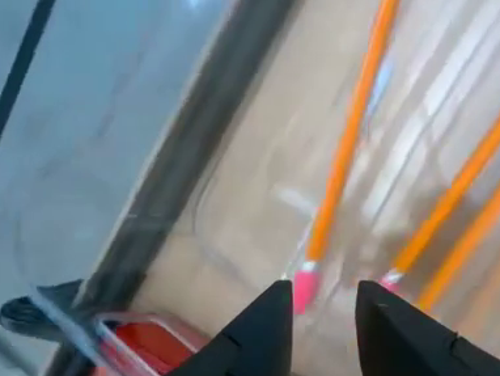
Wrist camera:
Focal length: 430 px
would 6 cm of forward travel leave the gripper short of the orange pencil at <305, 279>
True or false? true
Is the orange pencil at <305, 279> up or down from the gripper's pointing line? down
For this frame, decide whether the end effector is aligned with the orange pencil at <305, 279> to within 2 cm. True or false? false
